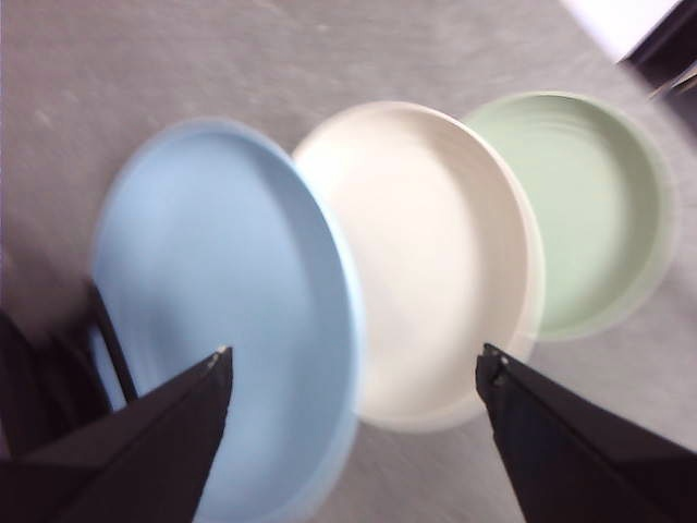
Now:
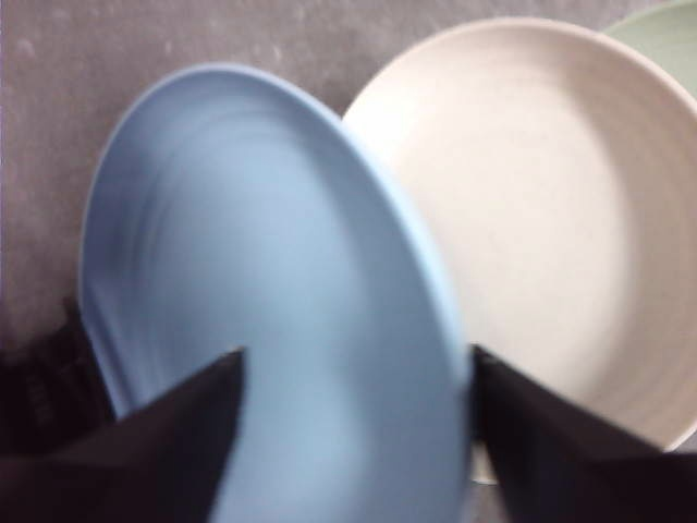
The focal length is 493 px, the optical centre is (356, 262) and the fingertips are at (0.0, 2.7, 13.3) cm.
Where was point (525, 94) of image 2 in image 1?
[409, 152]
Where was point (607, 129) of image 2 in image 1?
[459, 174]
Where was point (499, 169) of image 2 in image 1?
[395, 202]
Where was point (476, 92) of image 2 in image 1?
[377, 150]
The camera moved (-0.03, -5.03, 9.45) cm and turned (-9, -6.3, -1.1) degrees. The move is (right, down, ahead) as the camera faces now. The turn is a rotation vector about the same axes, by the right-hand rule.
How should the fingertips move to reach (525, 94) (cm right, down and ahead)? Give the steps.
In image 1: (409, 152)
Lens distortion: small
Without the rotation = (409, 152) rotated by (9, 6.3, 1.1) degrees = (472, 66)
Parallax in x = 472 - 525 = -53 px
Pixels from centre = 472 - 356 = 116 px
Depth = (focal length * move right - pixels from centre * move ahead) / parallax = (493 * (-0.03) - 116 * 9.45) / (-53) = (-14.79 - 1096.2) / (-53) = -1110.99 / (-53) = 21.0 cm
Right of the camera = (x - centre x) * depth / focal length = (525 - 356) * 21.0 / 493 = 7.2 cm
Down from the camera = (y - centre y) * depth / focal length = (94 - 262) * 21.0 / 493 = -7.2 cm
From the fingertips = (right, down, depth) - fingertips = (7.2, -7.2, 21.0) - (0.0, 2.7, 13.3) = (7.2, -9.9, 7.7) cm
Would closing now pinch that exact spot? no
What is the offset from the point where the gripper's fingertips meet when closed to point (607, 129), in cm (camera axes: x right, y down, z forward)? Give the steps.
In image 1: (459, 174)
Lens distortion: small
Without the rotation = (459, 174) rotated by (9, 6.3, 1.1) degrees = (526, 90)
Parallax in x = 526 - 607 = -81 px
Pixels from centre = 526 - 356 = 170 px
Depth = (focal length * move right - pixels from centre * move ahead) / parallax = (493 * (-0.03) - 170 * 9.45) / (-81) = (-14.79 - 1606.5) / (-81) = -1621.29 / (-81) = 20.0 cm
Right of the camera = (x - centre x) * depth / focal length = (607 - 356) * 20.0 / 493 = 10.2 cm
Down from the camera = (y - centre y) * depth / focal length = (129 - 262) * 20.0 / 493 = -5.4 cm
From the fingertips = (right, down, depth) - fingertips = (10.2, -5.4, 20.0) - (0.0, 2.7, 13.3) = (10.2, -8.1, 6.7) cm
Would closing now pinch that exact spot? no
